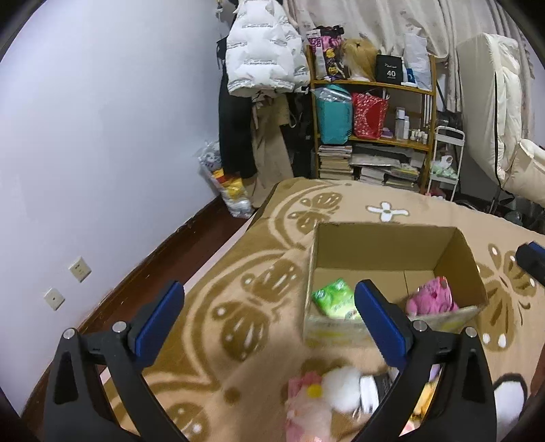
Pick the farther one: the surface at 351,322 or the surface at 233,183. Answer: The surface at 233,183.
For the log: distance between the surface at 351,322 and the surface at 147,128? Answer: 1084mm.
Give me the depth of the surface at 186,254. Answer: 1135mm.
If you stretched a string from the surface at 179,194 straight to the surface at 186,254, how long would it be? Answer: 344mm.
Camera distance of the surface at 183,105? Answer: 953mm.
Camera-to-surface at 311,148 range? Answer: 1190mm.
